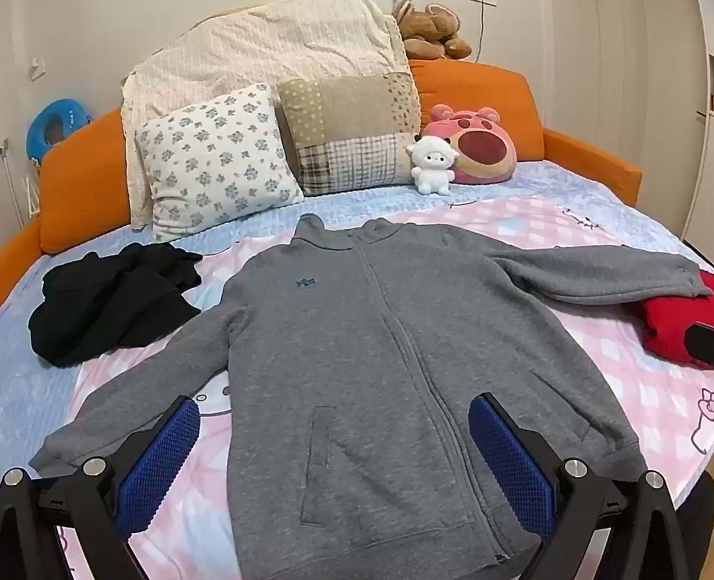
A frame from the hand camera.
Please identify which of the hoodie at pixel (354,364) and the crinkled cream quilt at pixel (272,35) is nearest the camera.
A: the crinkled cream quilt B: the hoodie
B
What depth would a depth sensor at the camera report for the floral pillow at pixel (214,160)?
A: 272.8 cm B: 521.1 cm C: 74.8 cm D: 142.8 cm
C
Which is further into the scene, the crumpled black garment at pixel (116,300) or the brown plush at pixel (429,29)?
A: the crumpled black garment B: the brown plush
B
From the camera, how far is the patchwork pillow at pixel (348,132)?
A: 141.1 cm B: 239.9 cm C: 48.8 cm D: 82.9 cm
D
Is the pink bear-face cushion at pixel (479,148) out past 50 cm from the camera?
A: Yes B: No
A
If you measured straight from the orange padded headboard at pixel (78,170) to the patchwork pillow at pixel (348,132) with a ruler, what would you get?
A: 63.2 cm B: 89.8 cm
B
how far apart the brown plush at pixel (429,29) and the small white lamb at pixel (432,164)
A: 61.7 cm B: 98.9 cm
A
